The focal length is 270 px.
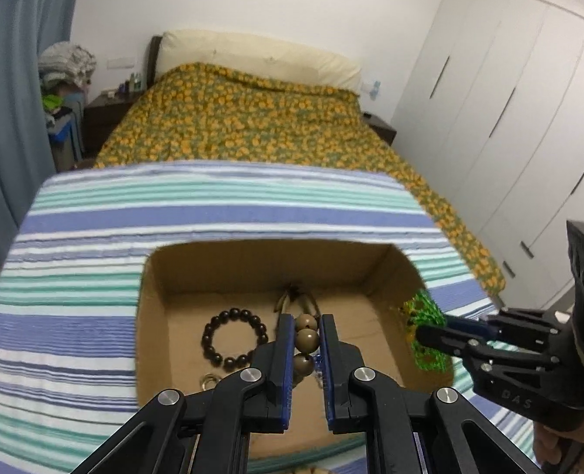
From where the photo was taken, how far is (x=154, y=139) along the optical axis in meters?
1.143

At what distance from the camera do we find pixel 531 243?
50.91 inches

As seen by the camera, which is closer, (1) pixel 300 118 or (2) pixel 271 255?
(2) pixel 271 255

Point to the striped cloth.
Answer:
(68, 314)

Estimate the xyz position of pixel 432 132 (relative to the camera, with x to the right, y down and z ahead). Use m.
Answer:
(1.273, -0.987, 2.108)

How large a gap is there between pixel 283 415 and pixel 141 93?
235.4 cm

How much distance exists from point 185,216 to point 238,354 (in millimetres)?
239

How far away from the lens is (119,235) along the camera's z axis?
34.5cm

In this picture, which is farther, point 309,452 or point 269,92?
point 269,92

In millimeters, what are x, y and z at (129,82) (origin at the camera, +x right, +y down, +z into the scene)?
(-1344, -1292, 1638)

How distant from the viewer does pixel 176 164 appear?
501 millimetres

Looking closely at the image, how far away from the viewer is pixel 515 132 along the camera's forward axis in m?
1.326

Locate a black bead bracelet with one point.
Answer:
(233, 336)

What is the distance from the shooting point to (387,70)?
7.107 ft

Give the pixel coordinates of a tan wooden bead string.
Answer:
[306,338]

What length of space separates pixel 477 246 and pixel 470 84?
153.1 cm

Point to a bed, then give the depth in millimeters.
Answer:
(241, 114), 1561 millimeters

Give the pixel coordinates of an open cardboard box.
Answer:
(262, 266)

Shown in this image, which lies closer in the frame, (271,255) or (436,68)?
(271,255)

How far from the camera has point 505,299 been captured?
1472 millimetres

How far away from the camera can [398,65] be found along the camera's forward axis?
7.035ft

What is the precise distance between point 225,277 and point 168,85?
69.10 inches
